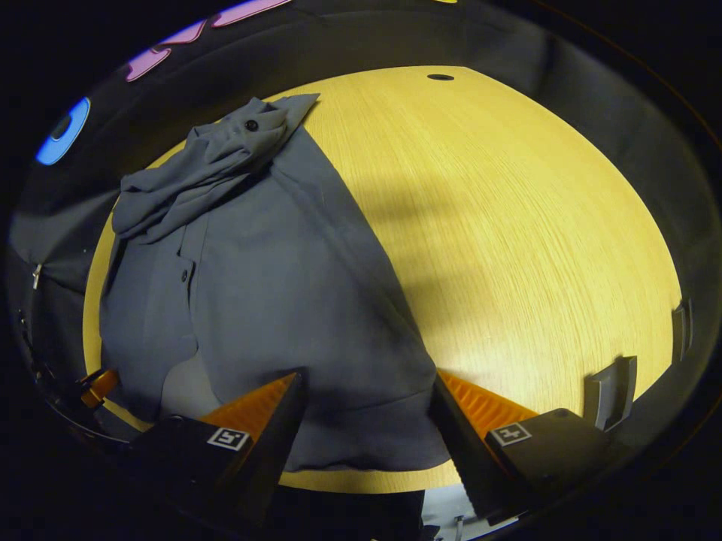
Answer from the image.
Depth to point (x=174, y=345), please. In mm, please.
168 mm
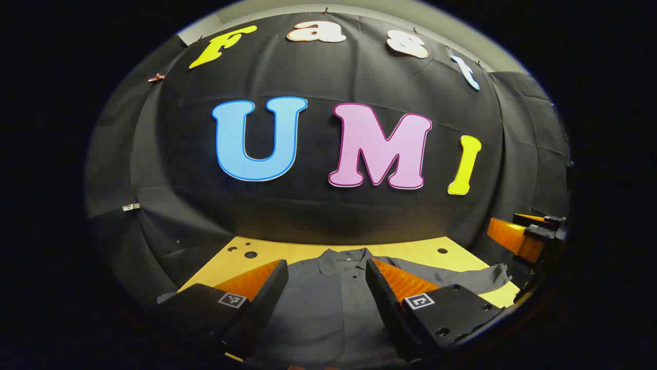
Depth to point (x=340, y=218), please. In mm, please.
602 mm
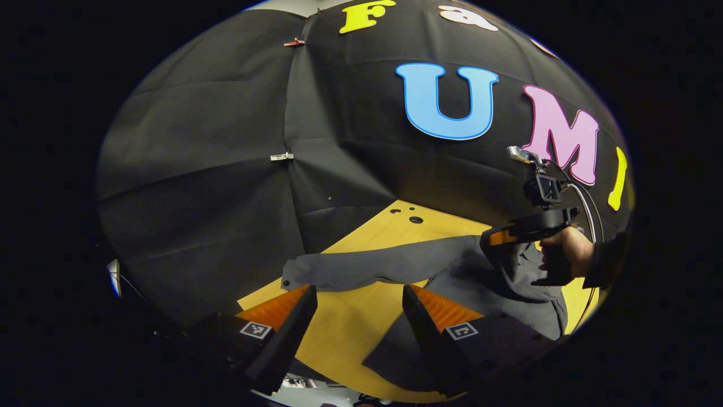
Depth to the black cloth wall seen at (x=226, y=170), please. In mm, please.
476 mm
